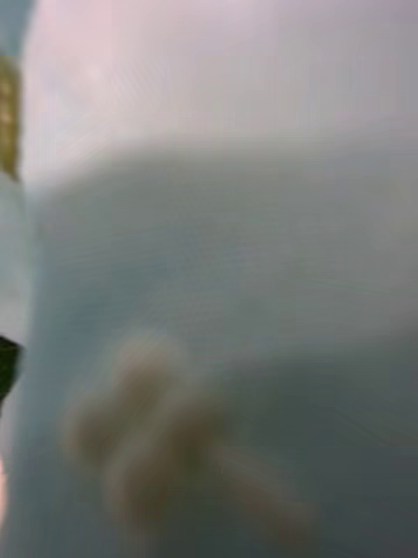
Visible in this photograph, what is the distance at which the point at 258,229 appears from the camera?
102 millimetres

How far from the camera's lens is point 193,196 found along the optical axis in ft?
0.348

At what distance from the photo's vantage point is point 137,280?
103mm

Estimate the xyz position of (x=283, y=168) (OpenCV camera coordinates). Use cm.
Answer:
(2.3, -3.4, 10.5)

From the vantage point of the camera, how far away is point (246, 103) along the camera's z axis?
110mm

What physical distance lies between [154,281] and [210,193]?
1.26 inches

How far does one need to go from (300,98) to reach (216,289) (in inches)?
2.64

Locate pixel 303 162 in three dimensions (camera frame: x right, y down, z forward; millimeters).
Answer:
(30, -36, 105)

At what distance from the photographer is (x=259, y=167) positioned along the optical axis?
0.347 ft

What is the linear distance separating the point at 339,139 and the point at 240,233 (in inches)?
1.67

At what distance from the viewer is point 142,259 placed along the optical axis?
104 mm

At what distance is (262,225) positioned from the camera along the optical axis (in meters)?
0.102

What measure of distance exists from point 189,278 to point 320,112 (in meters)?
0.067

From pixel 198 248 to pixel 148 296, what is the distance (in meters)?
0.021

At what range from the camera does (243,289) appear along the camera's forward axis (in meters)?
0.099

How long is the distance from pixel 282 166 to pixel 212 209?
26mm

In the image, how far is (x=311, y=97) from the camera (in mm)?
108

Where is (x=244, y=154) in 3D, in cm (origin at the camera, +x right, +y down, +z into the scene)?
(1.2, -3.9, 10.7)
